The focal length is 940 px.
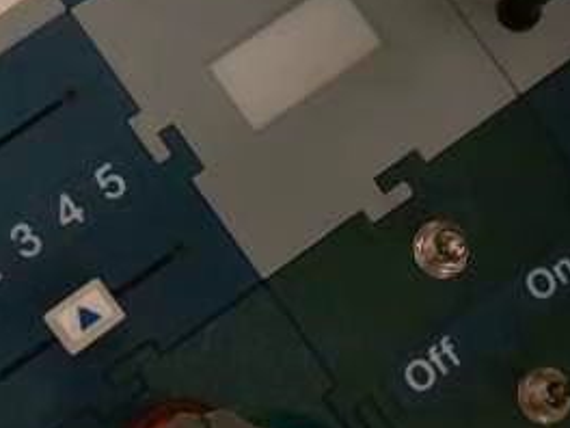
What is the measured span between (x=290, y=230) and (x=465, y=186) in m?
0.056

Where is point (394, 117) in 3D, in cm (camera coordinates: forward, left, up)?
(29.4, -3.2, 2.9)

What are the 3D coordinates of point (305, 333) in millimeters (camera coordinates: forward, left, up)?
(277, -5, -35)

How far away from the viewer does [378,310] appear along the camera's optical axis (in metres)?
0.284

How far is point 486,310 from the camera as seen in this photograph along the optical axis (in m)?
0.291

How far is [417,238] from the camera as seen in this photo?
11.38 inches

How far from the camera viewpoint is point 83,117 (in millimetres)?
272

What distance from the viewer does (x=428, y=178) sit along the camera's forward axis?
0.294 m

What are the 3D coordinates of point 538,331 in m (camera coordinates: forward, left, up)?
(0.293, -0.075, -0.036)

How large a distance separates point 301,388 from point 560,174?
0.342 ft

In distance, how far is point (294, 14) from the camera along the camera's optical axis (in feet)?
0.960

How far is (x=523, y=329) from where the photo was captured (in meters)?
0.293

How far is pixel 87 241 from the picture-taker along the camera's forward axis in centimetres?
26.7

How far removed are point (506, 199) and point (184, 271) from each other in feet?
0.331

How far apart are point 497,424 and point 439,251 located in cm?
5.4

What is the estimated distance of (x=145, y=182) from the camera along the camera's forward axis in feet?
0.898

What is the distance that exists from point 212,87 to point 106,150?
0.122 feet
